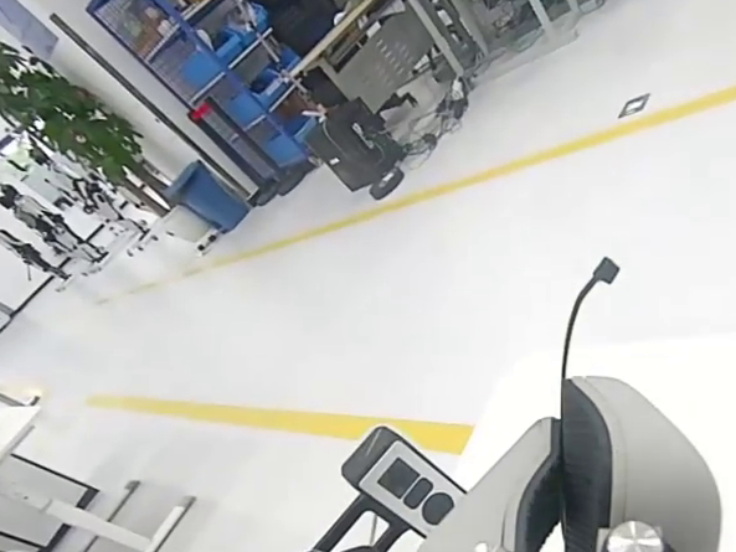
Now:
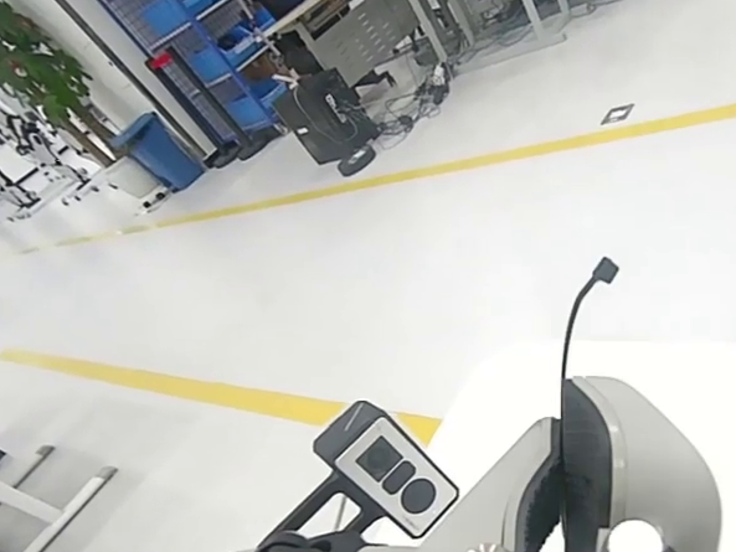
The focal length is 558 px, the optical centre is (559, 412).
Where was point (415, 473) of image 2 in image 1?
[432, 487]
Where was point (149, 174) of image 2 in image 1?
[200, 219]
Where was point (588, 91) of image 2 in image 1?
[603, 86]
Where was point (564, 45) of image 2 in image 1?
[576, 43]
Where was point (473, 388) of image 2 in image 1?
[497, 400]
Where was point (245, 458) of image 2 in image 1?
[306, 478]
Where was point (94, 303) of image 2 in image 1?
[164, 344]
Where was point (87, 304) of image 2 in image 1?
[157, 346]
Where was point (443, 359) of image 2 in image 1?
[482, 367]
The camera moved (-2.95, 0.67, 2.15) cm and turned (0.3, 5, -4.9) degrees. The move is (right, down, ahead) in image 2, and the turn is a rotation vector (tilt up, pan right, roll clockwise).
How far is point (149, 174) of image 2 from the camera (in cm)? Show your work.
Same point in image 1: (200, 219)
Lens distortion: small
Corrected for the turn = (200, 219) rotated by (-0.3, -5, 4.9) degrees = (147, 177)
Parallax in y = 177 − 174 = 3 px, too small to triangulate
Depth by eye ≈ 472.3 cm
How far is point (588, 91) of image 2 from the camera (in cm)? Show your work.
Same point in image 1: (603, 86)
Lens distortion: small
Corrected for the turn = (603, 86) rotated by (-0.3, -5, 4.9) degrees = (582, 94)
Parallax in x = 582 − 588 = -6 px, too small to triangulate
Depth by eye ≈ 269.5 cm
